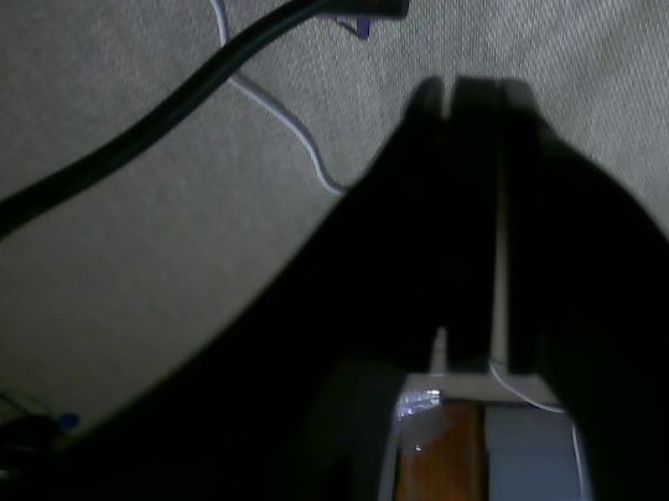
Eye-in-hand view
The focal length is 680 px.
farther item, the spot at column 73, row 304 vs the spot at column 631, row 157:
The spot at column 73, row 304
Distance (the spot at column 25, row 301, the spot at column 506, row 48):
91.1 cm
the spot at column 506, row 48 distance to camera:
69.9 cm
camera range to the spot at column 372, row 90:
77.2 cm
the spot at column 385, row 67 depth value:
74.4 cm
